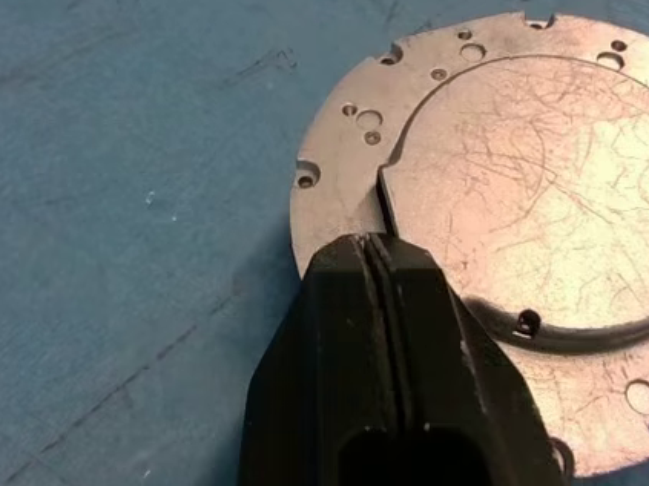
In this image, the depth of the spot at pixel [602, 97] is roughly 4.7 inches.
In camera coordinates, the wider flange at [344, 155] has a depth of 4.7 inches.
The spot at pixel [356, 43] sits 8.7 inches from the camera.
